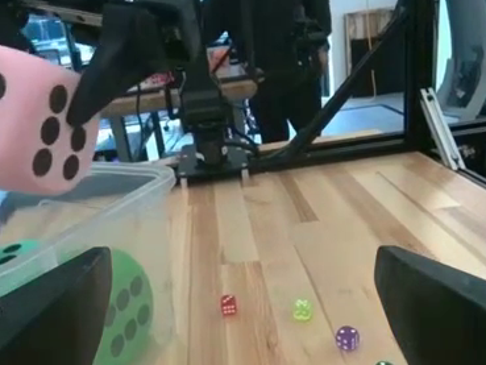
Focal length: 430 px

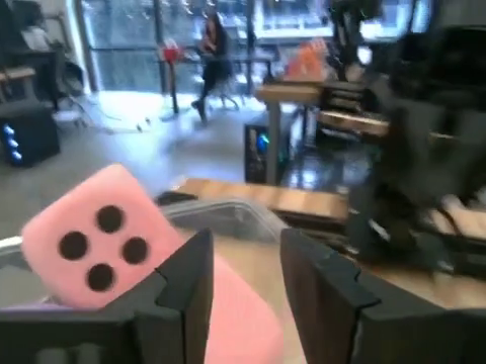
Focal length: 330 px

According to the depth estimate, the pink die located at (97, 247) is 18.6 centimeters from the camera.
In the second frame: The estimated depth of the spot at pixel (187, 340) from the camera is 6.2 centimeters.
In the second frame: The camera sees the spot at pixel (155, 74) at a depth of 489.4 centimeters.
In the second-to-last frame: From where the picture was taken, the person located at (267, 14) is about 199.1 centimeters away.
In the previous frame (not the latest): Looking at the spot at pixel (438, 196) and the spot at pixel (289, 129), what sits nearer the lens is the spot at pixel (438, 196).
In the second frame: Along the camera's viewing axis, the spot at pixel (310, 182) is 226.2 centimeters out.
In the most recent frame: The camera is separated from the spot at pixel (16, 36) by 337.4 centimeters.
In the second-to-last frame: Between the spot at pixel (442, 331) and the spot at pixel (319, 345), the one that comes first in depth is the spot at pixel (442, 331).
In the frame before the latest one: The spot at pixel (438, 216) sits 53.4 centimeters from the camera.
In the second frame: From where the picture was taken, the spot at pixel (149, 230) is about 20.0 centimeters away.
